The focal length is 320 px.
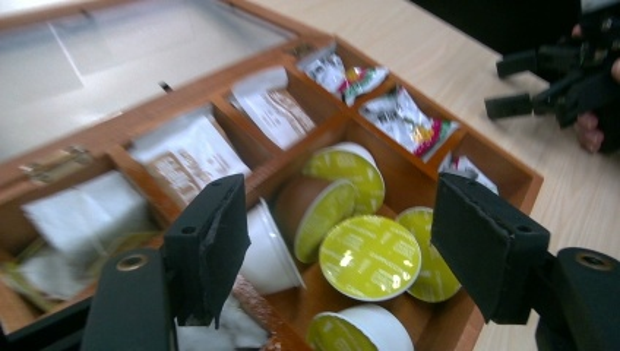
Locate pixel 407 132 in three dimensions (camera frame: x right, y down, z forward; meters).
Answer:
(0.071, -0.031, 0.229)

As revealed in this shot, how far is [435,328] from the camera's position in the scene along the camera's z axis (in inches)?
6.79

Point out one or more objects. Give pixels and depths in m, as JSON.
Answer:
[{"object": "white capsule", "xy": [266, 244], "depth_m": 0.150}]

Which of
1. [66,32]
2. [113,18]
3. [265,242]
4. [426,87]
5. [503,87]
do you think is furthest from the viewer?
[503,87]

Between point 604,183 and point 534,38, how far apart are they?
316mm

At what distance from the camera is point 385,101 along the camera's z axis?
9.24 inches

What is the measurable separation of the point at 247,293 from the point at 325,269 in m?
0.05

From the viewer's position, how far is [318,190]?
171 millimetres

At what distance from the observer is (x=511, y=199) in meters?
0.22

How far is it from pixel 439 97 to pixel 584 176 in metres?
0.16

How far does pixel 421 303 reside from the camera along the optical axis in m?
0.20

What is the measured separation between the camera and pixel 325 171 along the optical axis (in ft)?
0.65

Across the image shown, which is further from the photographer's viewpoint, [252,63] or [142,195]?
[252,63]

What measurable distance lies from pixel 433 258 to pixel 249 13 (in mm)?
262

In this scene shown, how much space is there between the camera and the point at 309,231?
0.554 feet

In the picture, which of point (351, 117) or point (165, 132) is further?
point (351, 117)

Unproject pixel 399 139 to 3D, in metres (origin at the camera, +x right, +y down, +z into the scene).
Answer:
(0.065, -0.025, 0.225)

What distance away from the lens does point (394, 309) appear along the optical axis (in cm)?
19.1
